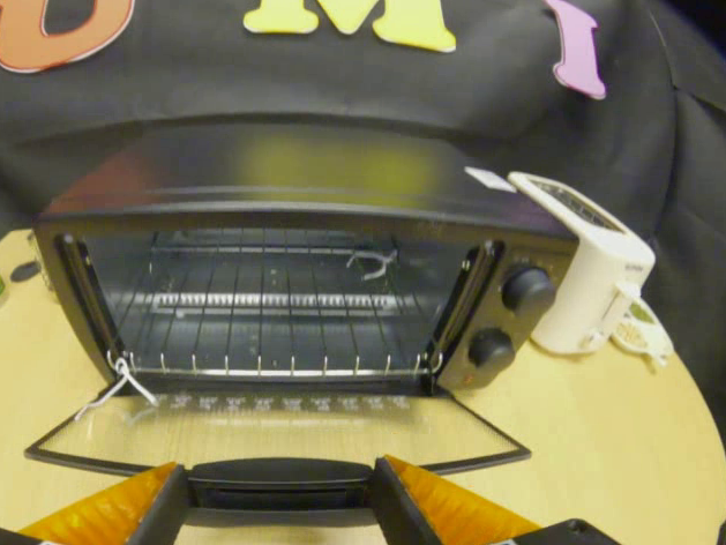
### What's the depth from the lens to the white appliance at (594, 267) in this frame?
32.2 cm.

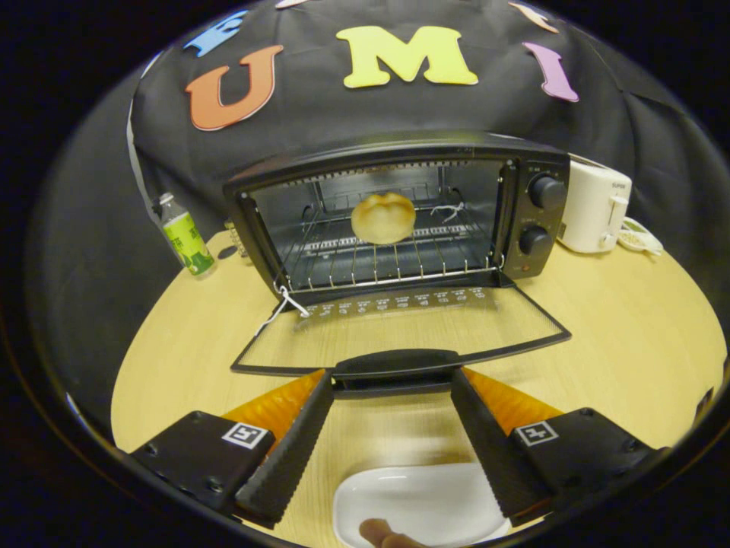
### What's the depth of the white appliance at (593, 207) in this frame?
22.7 cm.

